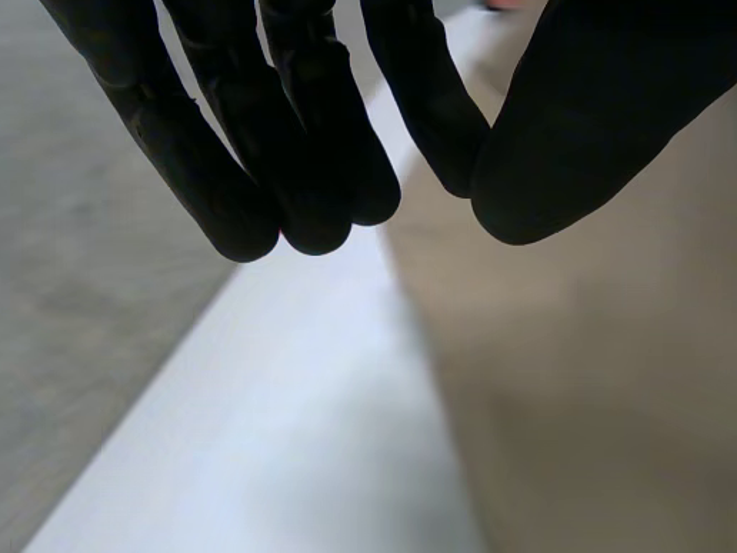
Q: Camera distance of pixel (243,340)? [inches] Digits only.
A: 18.3
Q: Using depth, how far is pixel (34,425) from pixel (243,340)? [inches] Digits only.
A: 7.5
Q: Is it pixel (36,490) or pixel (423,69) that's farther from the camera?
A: pixel (36,490)
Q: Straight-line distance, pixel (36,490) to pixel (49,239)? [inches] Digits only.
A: 8.3
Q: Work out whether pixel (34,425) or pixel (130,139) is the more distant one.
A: pixel (130,139)
